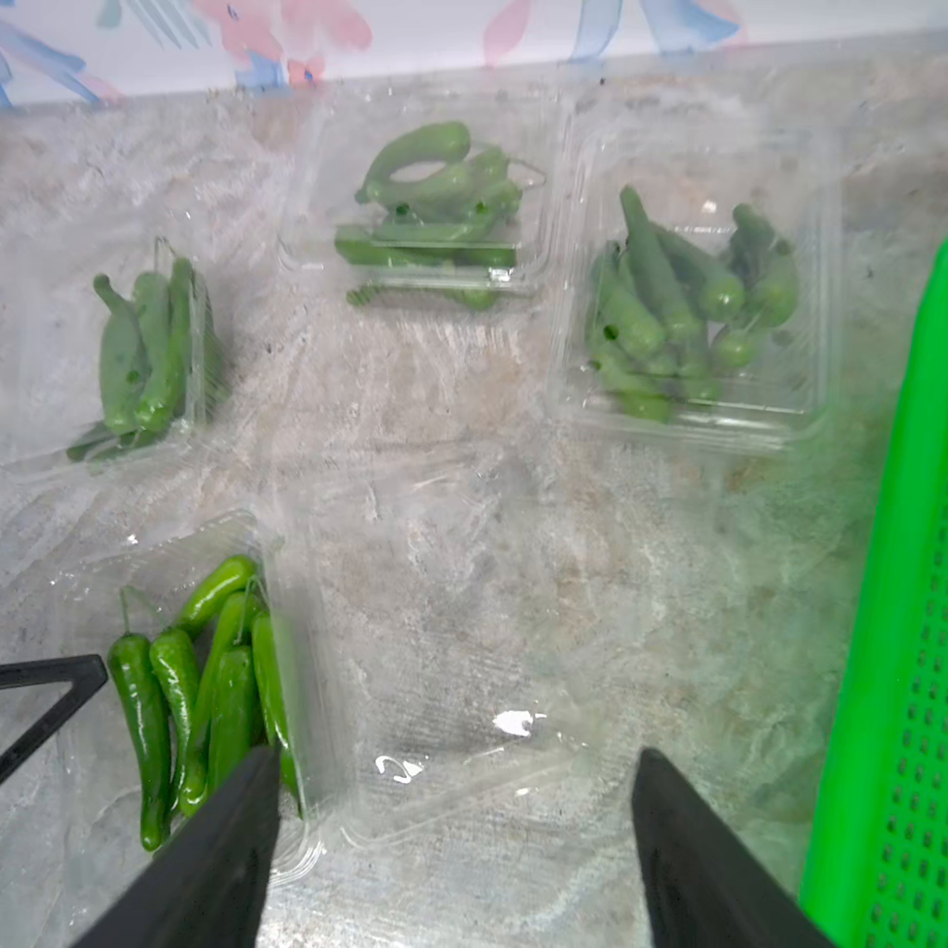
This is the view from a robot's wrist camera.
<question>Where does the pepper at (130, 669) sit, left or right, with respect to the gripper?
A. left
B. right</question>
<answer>A.</answer>
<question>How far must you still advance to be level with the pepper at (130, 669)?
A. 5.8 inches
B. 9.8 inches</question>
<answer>A.</answer>
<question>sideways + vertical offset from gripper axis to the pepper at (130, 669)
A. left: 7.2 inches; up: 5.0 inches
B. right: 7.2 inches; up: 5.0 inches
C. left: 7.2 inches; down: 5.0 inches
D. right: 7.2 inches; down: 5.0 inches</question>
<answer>C.</answer>
